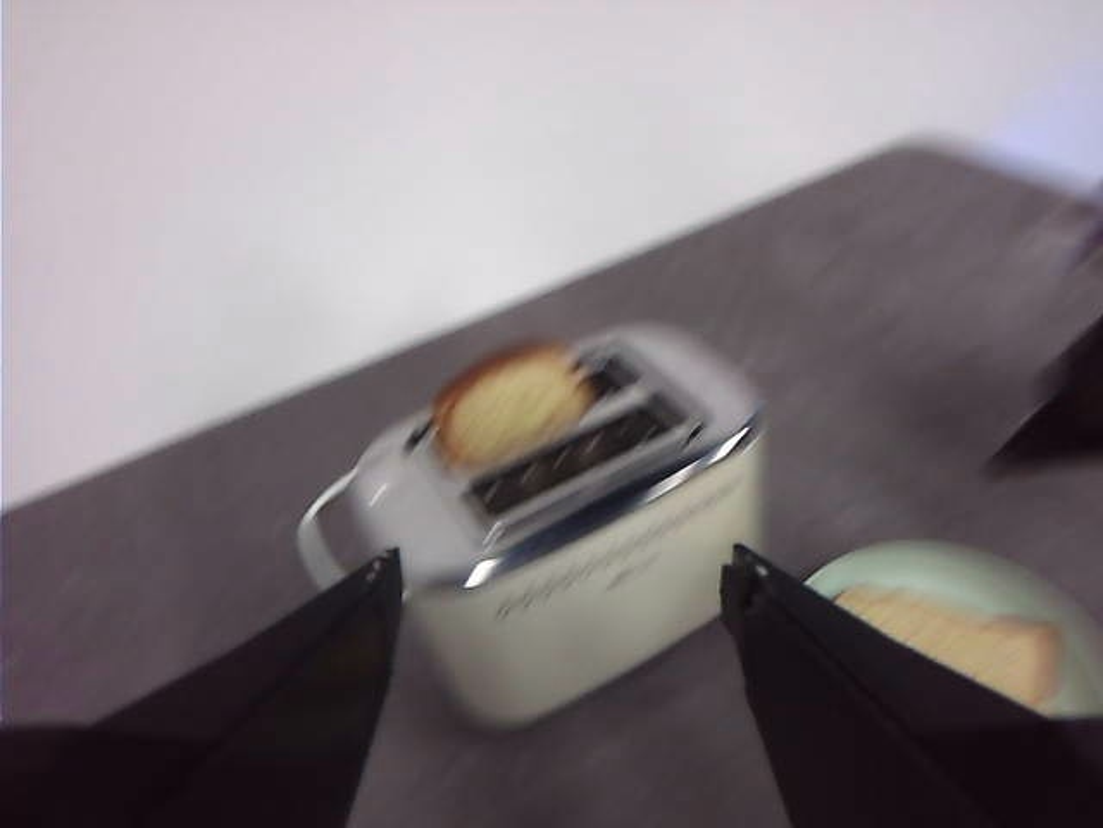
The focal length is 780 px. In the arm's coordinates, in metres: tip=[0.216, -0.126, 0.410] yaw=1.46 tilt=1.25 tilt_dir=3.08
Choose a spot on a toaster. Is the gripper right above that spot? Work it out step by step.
Toaster: pixel (564, 561)
Where the gripper would land: below the image
Error right in the image ≈ -0.035 m
Error up in the image ≈ 0.203 m
Image right, in the arm's axes = (cos(yaw), sin(yaw)) = (cos(1.46), sin(1.46)) = (0.111, 0.994)
Image up, in the arm's axes = (-sin(yaw), cos(yaw)) = (-0.994, 0.111)
Move = error right × image right + error up × image up = -0.035 × (0.111, 0.994) + 0.203 × (-0.994, 0.111) = (-0.206, -0.012) m
New position = tip + move = (0.216, -0.126) + (-0.206, -0.012) = (0.010, -0.138) m
Length of the move = √((-0.206)² + (-0.012)²) = 0.206 m
Lined up (within 0.02 m)? 0.206 ≥ 0.02, so no
